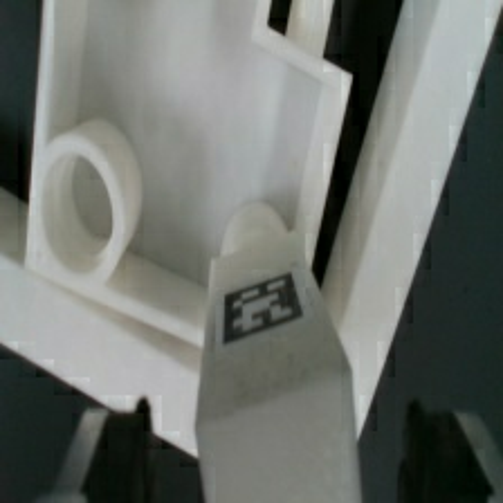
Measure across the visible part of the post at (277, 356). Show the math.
True size ≈ 3.1 cm
Edge pixels: (204, 362), (342, 351)
Size in pixels = sqrt((342 - 204)^2 + (362 - 351)^2) = 138 px
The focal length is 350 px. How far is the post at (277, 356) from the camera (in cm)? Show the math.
Distance from the camera = focal length * true size / size in pixels = 350 * 3.1 / 138 = 7.9 cm
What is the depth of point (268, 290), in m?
0.099
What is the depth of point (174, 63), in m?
0.145
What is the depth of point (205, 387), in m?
0.075
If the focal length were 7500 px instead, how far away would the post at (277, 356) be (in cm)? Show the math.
Distance from the camera = focal length * true size / size in pixels = 7500 * 3.1 / 138 = 168.5 cm
